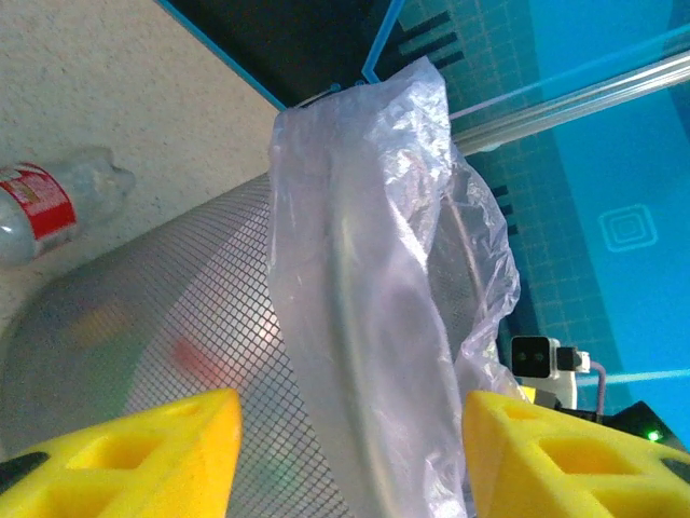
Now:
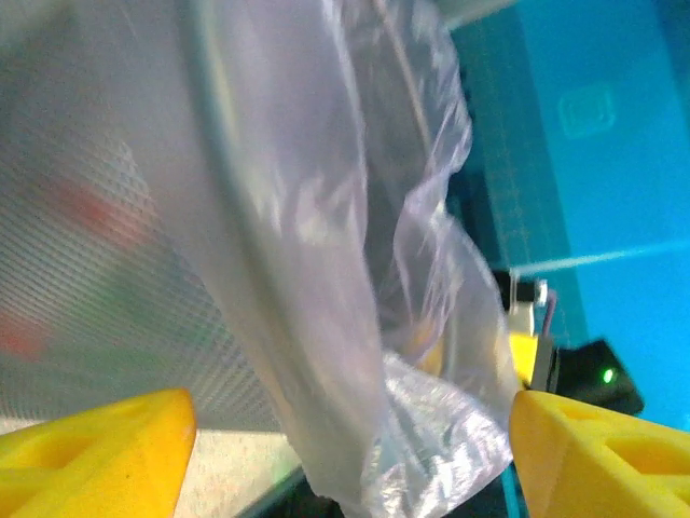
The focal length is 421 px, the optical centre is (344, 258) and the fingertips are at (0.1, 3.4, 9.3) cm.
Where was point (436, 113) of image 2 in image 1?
[487, 265]
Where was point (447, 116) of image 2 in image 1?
[498, 268]
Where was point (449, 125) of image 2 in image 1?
[499, 275]
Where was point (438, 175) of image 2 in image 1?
[490, 321]
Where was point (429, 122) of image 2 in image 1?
[481, 271]
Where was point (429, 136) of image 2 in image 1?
[481, 283]
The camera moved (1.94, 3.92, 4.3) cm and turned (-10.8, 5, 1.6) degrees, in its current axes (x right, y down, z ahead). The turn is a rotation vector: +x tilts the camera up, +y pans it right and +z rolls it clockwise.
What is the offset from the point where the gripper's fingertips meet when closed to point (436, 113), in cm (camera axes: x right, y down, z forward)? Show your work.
Same point in image 1: (487, 265)
Lens distortion: small
With the camera's turn undone = (487, 265) rotated by (10.8, -5, -1.6) degrees = (448, 182)
Shift in y = 182 − 113 = 69 px
Pixels from centre = 182 − 258 = -76 px
Depth = (focal length × move down − pixels from centre × move ahead) / shift = (421 × 3.92 − (-76) × 4.3) / 69 = (1650.32 − (-326.8)) / 69 = 1977.12 / 69 = 28.7 cm
Right of the camera = (x − centre x) × depth / focal length = (436 − 344) × 28.7 / 421 = 6.3 cm
Down from the camera = (y − centre y) × depth / focal length = (113 − 258) × 28.7 / 421 = -9.9 cm
Offset = (right, down, depth) − fingertips = (6.3, -9.9, 28.7) − (0.1, 3.4, 9.3) = (6.2, -13.3, 19.4) cm
Would closing now pinch that exact spot? no
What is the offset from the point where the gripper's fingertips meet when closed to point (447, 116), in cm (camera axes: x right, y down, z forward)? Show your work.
Same point in image 1: (498, 268)
Lens distortion: small
With the camera's turn undone = (498, 268) rotated by (10.8, -5, -1.6) degrees = (458, 185)
Shift in y = 185 − 116 = 69 px
Pixels from centre = 185 − 258 = -73 px
Depth = (focal length × move down − pixels from centre × move ahead) / shift = (421 × 3.92 − (-73) × 4.3) / 69 = (1650.32 − (-313.9)) / 69 = 1964.22 / 69 = 28.5 cm
Right of the camera = (x − centre x) × depth / focal length = (447 − 344) × 28.5 / 421 = 7.0 cm
Down from the camera = (y − centre y) × depth / focal length = (116 − 258) × 28.5 / 421 = -9.6 cm
Offset = (right, down, depth) − fingertips = (7.0, -9.6, 28.5) − (0.1, 3.4, 9.3) = (6.9, -13.0, 19.2) cm
Would closing now pinch that exact spot? no
